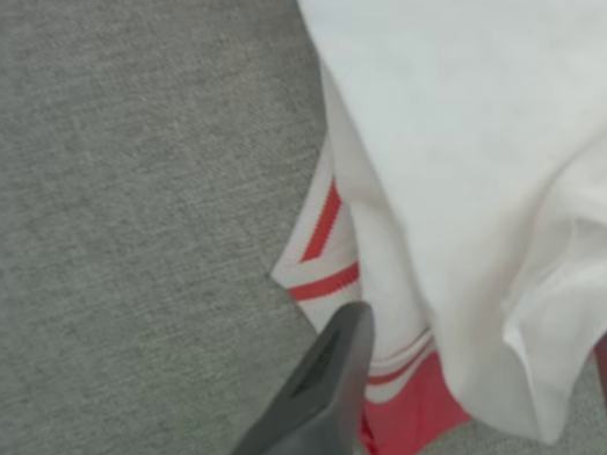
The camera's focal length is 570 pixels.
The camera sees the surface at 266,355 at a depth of 12.6 centimetres.
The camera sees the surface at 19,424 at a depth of 12.4 centimetres.
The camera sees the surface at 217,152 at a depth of 12.7 centimetres.
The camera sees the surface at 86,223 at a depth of 12.6 centimetres.
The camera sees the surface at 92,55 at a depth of 12.8 centimetres.
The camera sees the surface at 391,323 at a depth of 12.3 centimetres.
